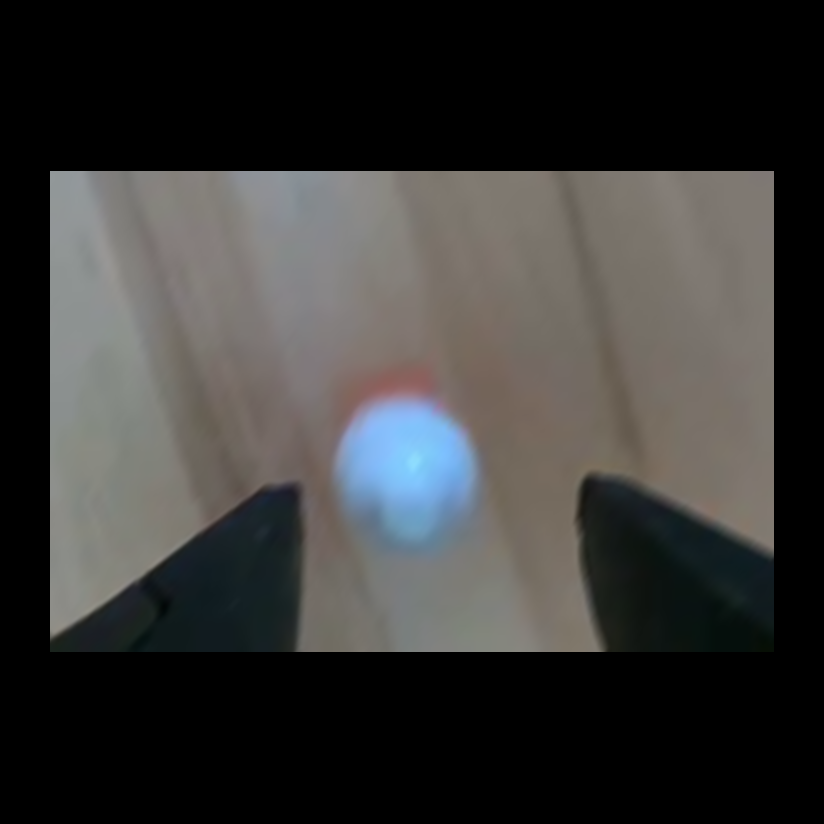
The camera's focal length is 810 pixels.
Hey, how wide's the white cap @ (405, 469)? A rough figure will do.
approximately 2 cm
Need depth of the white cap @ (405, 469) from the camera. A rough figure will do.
approximately 12 cm
